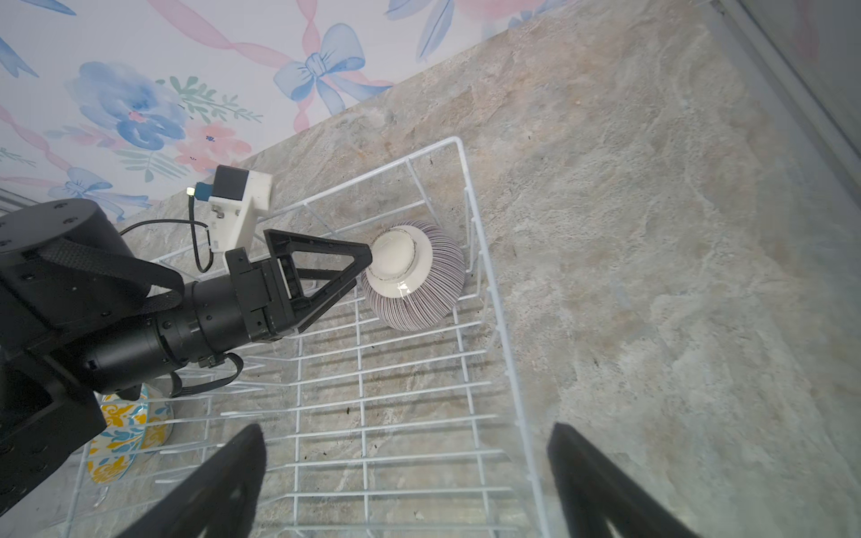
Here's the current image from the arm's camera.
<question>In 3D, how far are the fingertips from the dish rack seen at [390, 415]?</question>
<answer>About 24.4 centimeters</answer>
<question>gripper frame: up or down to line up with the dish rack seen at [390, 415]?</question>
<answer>Down</answer>
